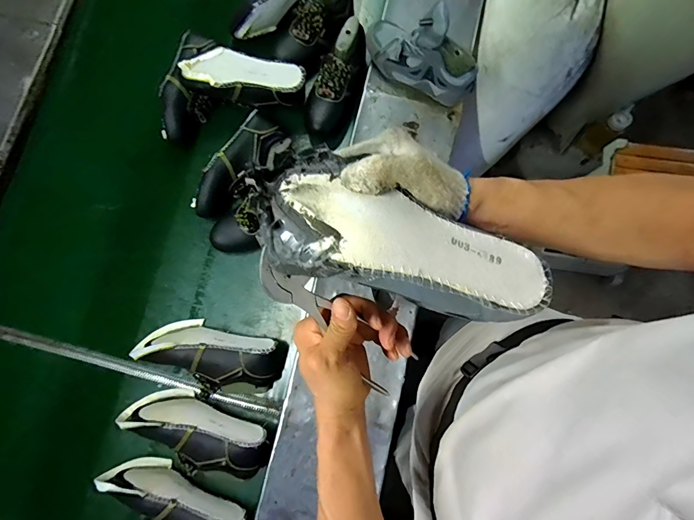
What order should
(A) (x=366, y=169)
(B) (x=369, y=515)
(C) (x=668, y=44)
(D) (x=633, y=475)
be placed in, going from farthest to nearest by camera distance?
1. (C) (x=668, y=44)
2. (B) (x=369, y=515)
3. (A) (x=366, y=169)
4. (D) (x=633, y=475)

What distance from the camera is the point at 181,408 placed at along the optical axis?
78.3 cm

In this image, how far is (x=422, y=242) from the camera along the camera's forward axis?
31.4 cm

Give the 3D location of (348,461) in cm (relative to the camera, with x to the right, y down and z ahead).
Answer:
(0.2, 18.5, 34.6)

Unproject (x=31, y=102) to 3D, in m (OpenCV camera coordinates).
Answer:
(-0.739, -0.369, 0.888)

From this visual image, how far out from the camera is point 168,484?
0.743 metres

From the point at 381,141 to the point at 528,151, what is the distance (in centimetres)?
123.5

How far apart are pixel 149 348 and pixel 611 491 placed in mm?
765

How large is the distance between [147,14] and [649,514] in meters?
1.278

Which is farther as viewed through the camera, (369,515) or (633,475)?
(369,515)

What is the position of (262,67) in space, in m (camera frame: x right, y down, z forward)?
(-0.182, -0.414, 0.813)

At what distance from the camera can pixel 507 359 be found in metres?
0.400

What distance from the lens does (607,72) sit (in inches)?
39.46

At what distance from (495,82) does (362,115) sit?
14.20 inches

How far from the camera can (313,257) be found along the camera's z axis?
30.2cm

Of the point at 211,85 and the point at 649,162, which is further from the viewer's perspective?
the point at 649,162

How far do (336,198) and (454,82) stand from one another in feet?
2.083

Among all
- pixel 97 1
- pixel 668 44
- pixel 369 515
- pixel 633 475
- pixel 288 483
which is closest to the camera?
pixel 633 475

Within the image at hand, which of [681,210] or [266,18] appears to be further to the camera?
[266,18]

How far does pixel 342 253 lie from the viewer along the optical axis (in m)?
0.300

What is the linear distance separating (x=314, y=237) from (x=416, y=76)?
67.9 cm

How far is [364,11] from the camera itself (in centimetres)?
95.4

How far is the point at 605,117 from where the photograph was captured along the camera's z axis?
1159 mm
